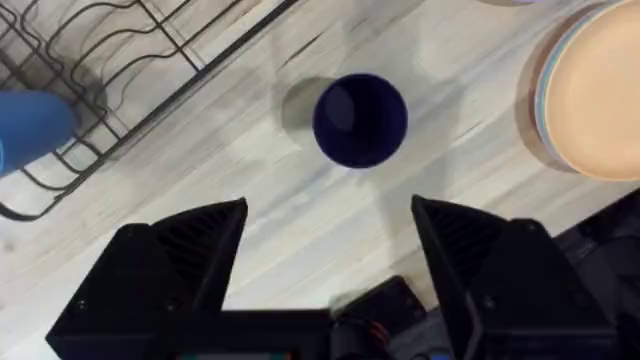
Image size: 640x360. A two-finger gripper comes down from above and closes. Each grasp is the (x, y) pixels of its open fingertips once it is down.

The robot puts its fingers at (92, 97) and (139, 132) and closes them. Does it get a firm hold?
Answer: No

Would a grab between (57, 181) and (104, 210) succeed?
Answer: No

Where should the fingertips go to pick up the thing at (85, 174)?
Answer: [[96, 146], [117, 166]]

